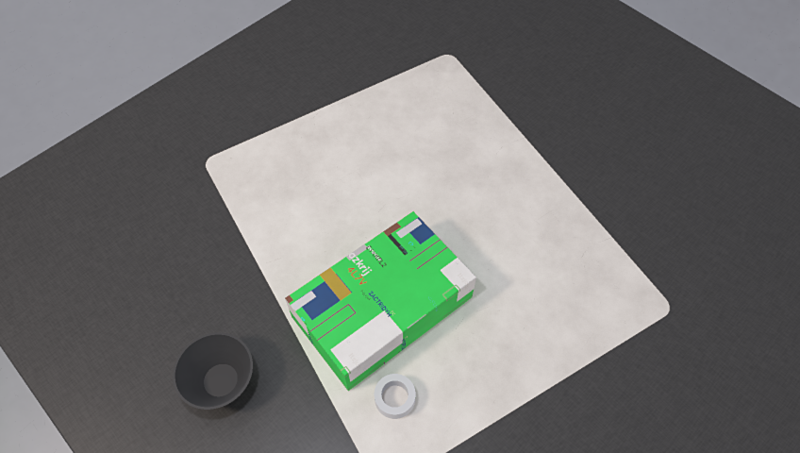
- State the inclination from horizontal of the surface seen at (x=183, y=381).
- 60 deg.
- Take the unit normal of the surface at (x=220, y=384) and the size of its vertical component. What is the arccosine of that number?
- 0 deg.
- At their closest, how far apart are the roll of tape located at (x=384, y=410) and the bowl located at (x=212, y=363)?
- 145 millimeters.
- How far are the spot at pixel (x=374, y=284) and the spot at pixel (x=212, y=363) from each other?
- 221 millimeters.
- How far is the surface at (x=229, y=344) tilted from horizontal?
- 60 deg.
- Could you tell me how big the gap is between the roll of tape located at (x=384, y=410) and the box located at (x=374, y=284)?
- 17 millimeters.
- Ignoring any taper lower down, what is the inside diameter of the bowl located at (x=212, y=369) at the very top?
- 87 millimeters.
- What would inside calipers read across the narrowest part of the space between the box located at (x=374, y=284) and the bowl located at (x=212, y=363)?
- 68 millimeters.
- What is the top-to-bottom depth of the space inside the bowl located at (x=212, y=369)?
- 38 millimeters.
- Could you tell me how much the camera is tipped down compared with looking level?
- 59 deg.
